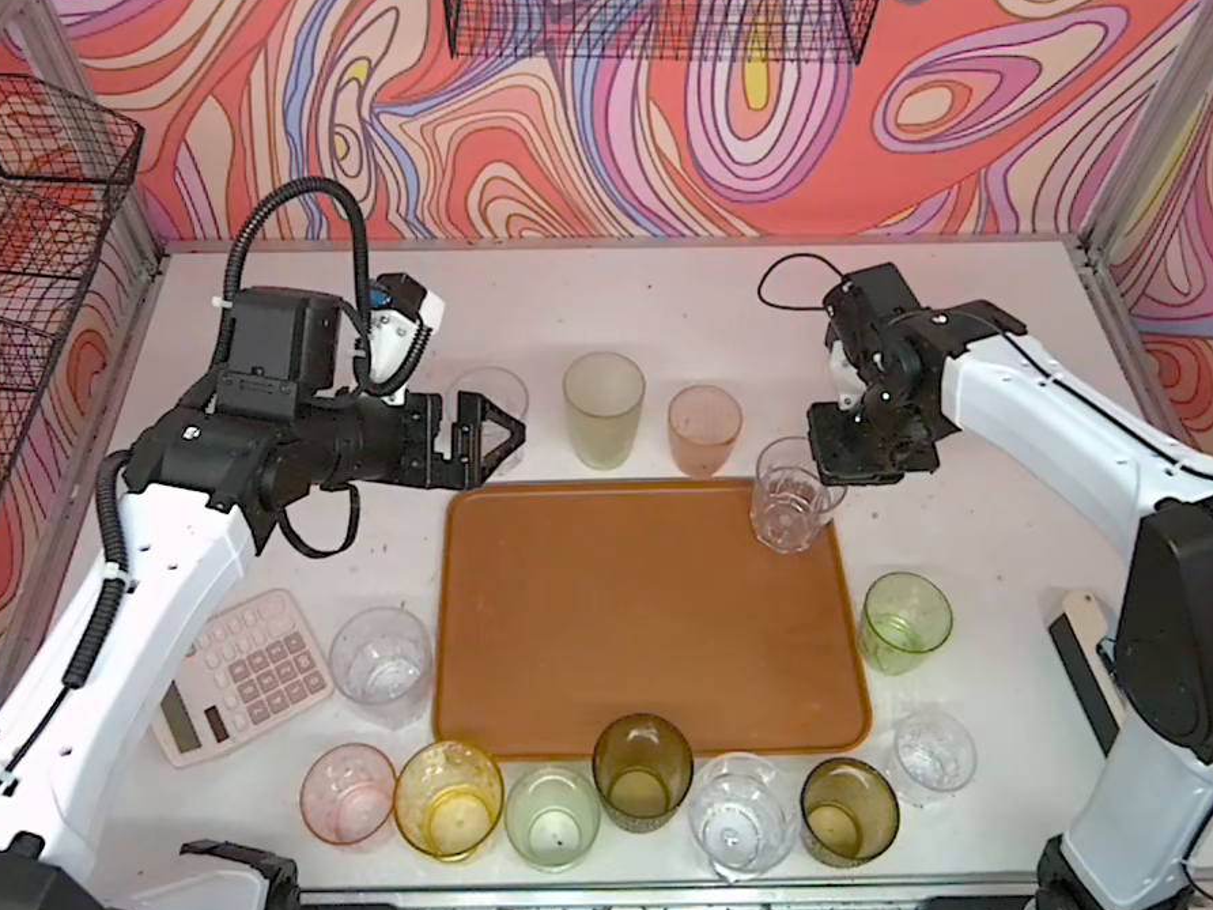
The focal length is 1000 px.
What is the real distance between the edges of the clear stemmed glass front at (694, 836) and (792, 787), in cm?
10.3
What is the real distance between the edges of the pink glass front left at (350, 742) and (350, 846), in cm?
9.4
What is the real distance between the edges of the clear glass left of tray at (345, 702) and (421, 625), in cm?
9.7
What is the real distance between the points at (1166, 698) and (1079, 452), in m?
0.13
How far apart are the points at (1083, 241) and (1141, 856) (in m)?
0.85
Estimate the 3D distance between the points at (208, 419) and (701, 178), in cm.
78.0
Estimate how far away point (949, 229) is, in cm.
126.7
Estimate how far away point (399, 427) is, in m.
0.68
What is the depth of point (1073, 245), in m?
1.26
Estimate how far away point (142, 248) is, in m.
1.24
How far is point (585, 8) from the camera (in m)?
1.03
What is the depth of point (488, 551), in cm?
96.9
